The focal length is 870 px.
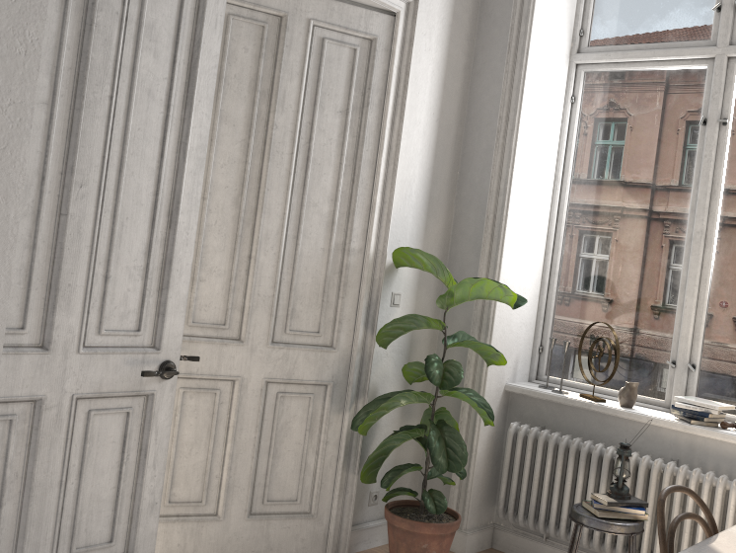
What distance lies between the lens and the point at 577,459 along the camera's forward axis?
4594 mm

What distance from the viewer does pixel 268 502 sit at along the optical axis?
4.39m

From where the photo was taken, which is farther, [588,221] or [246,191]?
[588,221]

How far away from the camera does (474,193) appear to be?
495 centimetres

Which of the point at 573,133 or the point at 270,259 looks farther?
the point at 573,133

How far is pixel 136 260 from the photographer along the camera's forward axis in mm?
3505

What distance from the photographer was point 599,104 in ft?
16.5

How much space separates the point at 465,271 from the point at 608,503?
154 cm

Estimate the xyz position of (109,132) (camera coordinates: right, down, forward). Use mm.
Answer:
(-978, -543, 3314)

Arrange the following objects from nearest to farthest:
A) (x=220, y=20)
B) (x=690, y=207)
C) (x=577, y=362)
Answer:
1. (x=220, y=20)
2. (x=690, y=207)
3. (x=577, y=362)

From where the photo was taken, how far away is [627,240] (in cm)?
487

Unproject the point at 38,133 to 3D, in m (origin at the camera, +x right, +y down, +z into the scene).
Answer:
(-1.17, -0.51, 3.13)

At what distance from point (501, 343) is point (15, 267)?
8.85 ft

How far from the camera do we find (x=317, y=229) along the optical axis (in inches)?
173

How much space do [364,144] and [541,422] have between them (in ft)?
6.02

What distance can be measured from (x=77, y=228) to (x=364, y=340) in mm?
1737

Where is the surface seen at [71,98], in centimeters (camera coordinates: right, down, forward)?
(-108, -65, 321)

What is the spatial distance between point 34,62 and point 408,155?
2.13 meters

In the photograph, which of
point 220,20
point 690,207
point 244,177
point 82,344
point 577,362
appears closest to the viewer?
point 82,344

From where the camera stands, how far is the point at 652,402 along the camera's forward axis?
471 centimetres

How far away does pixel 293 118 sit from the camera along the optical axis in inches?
168

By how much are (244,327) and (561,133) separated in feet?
7.32

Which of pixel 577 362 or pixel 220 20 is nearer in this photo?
pixel 220 20
